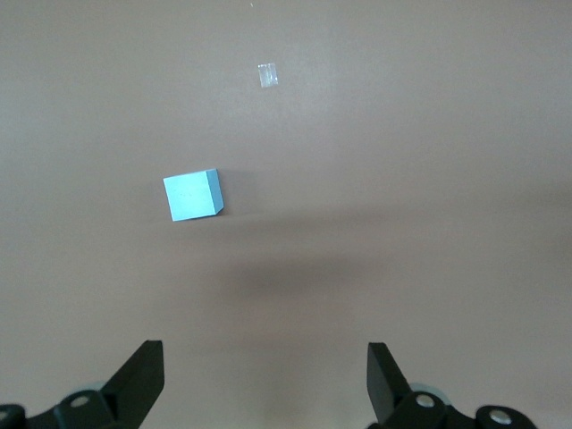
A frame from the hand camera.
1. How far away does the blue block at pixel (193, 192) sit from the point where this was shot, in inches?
About 18 in
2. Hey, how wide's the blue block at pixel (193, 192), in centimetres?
About 7 cm
